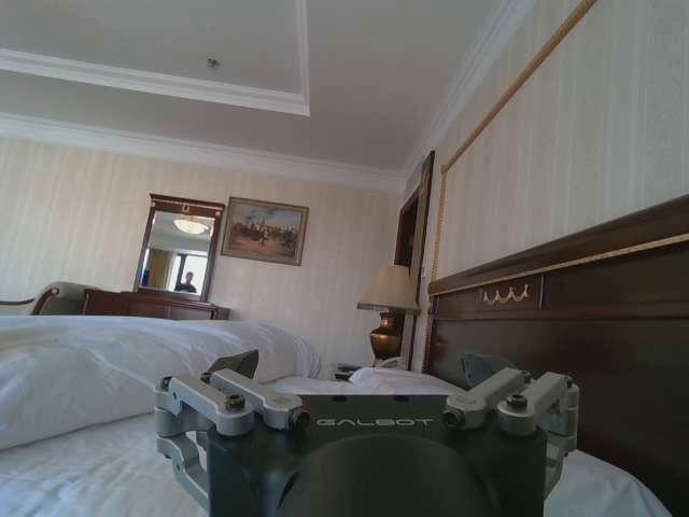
Q: Check which of the point at [332, 254] and the point at [419, 17] is farther from the camera.
A: The point at [332, 254], by depth.
Q: Going by depth from the camera, is the point at [304, 255] the nearer one relative to the point at [646, 105]? Reply YES or NO.
A: NO
Q: Camera distance of the point at [181, 49]? Roughly is fine.
A: The depth is 2.9m.
Q: What is the depth value of the point at [635, 323]? Roughly is fine.
A: 0.9m or so.
